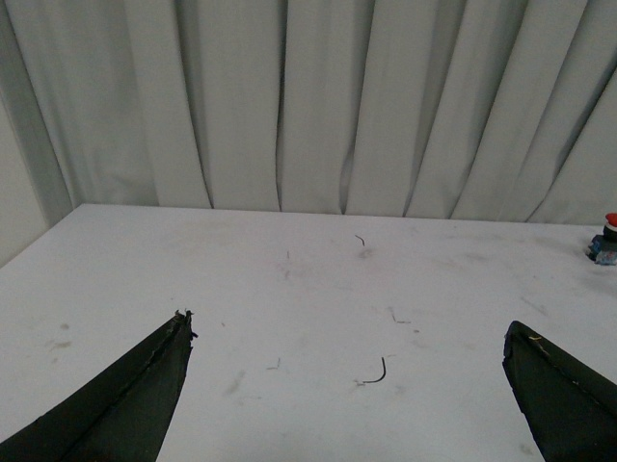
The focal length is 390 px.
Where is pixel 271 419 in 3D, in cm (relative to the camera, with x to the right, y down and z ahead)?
(-3.4, 16.9, 35.4)

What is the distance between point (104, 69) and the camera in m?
0.564

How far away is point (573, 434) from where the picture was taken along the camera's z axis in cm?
7.7

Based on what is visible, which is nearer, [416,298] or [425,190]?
[416,298]

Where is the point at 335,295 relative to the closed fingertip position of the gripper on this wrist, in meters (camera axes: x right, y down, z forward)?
(0.027, 0.057, 0.408)

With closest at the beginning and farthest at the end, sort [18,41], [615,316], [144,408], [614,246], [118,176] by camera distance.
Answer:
[144,408], [615,316], [18,41], [614,246], [118,176]

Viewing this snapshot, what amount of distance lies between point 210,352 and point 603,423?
39.5 cm

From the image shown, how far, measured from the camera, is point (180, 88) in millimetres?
560

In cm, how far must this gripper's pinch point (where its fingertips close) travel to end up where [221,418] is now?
30.4

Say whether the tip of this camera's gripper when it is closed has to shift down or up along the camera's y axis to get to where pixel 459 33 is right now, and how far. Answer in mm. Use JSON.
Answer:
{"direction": "up", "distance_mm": 291}

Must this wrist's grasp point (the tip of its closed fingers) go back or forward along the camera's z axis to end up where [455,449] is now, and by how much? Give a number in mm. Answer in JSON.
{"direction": "forward", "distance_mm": 236}

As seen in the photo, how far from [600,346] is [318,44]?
1.702 feet

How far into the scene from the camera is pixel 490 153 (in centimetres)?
60.8

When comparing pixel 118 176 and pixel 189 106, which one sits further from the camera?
pixel 118 176

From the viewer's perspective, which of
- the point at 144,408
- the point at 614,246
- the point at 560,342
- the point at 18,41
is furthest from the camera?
the point at 614,246

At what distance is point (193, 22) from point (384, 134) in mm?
313

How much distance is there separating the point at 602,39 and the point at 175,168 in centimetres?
64.7

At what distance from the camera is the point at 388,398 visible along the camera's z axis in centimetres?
37.8

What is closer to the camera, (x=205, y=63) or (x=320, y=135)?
(x=205, y=63)

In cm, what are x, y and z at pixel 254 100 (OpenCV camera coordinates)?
(-8.1, -20.3, 57.2)

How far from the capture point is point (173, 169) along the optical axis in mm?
649

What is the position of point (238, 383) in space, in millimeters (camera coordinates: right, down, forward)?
(-70, 148, 386)

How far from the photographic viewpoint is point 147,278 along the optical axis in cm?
52.9

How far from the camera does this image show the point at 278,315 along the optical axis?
475mm

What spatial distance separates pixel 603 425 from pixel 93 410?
9.2 centimetres

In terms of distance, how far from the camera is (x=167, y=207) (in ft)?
2.323

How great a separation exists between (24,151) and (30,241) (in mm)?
138
